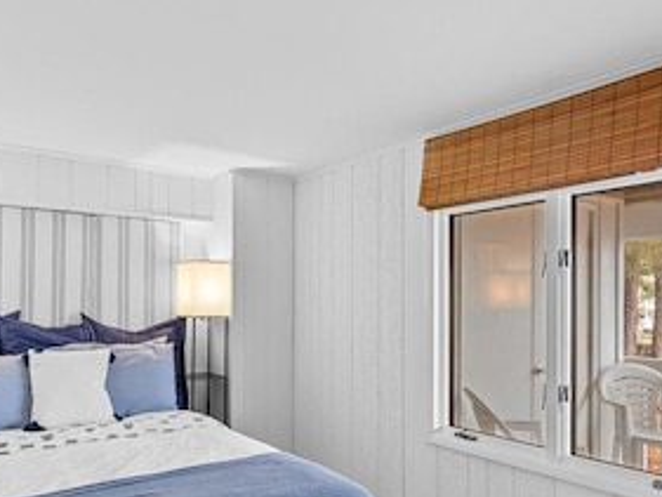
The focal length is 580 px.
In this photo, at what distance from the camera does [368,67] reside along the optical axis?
2554 mm

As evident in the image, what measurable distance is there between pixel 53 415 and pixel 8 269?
1.09m

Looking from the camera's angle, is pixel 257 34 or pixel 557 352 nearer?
pixel 257 34

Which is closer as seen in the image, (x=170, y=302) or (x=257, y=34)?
(x=257, y=34)

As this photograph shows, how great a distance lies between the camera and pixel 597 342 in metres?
2.98

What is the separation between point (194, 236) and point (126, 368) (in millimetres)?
1304

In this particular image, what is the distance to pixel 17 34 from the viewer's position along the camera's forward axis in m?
1.98

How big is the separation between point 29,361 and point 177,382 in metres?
0.96

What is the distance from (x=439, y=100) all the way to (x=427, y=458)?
6.20 ft

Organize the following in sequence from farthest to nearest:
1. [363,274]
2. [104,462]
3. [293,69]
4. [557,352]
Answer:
[363,274]
[557,352]
[293,69]
[104,462]

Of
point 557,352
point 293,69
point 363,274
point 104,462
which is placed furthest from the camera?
point 363,274

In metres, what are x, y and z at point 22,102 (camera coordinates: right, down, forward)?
(-1.46, -0.70, 2.59)

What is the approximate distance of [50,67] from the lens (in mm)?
2259

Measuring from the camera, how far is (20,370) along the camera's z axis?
8.51 ft

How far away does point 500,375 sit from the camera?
3.29 m

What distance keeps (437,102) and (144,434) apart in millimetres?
2106

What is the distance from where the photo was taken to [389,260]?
367cm

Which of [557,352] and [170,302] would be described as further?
[170,302]

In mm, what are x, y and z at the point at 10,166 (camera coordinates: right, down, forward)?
(-1909, -506, 3199)

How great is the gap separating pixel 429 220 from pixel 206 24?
1.83 m

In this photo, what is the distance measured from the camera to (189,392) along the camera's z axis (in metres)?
3.81

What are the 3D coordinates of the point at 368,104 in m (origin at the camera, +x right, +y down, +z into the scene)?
(0.13, -0.66, 3.00)

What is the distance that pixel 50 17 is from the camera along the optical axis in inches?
74.8
